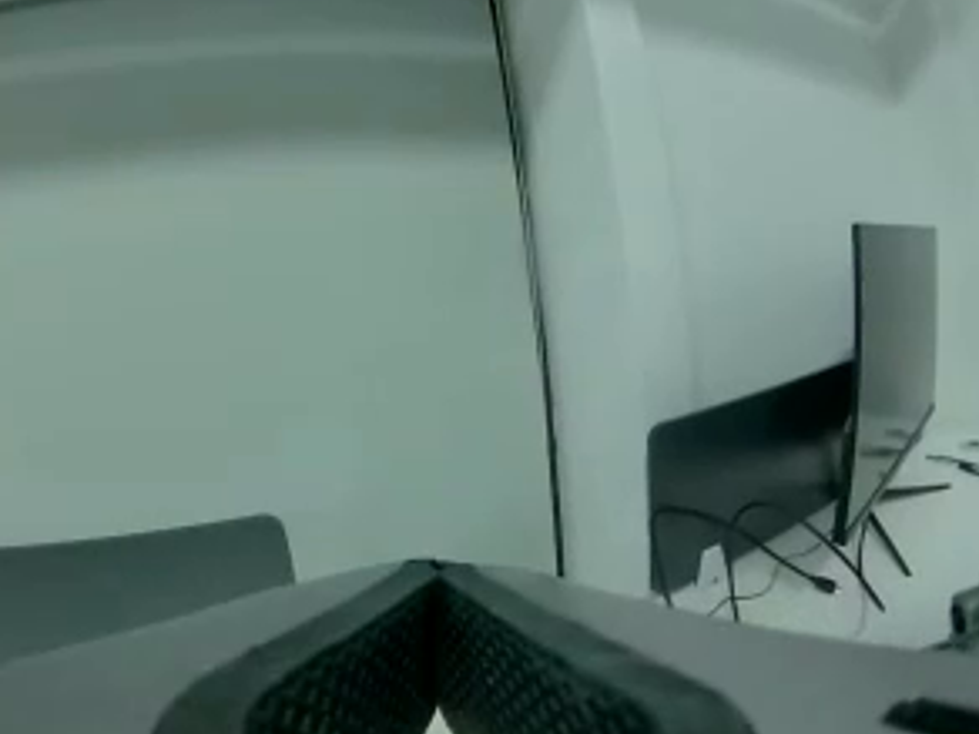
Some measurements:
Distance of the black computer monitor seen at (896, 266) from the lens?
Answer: about 20.6 in
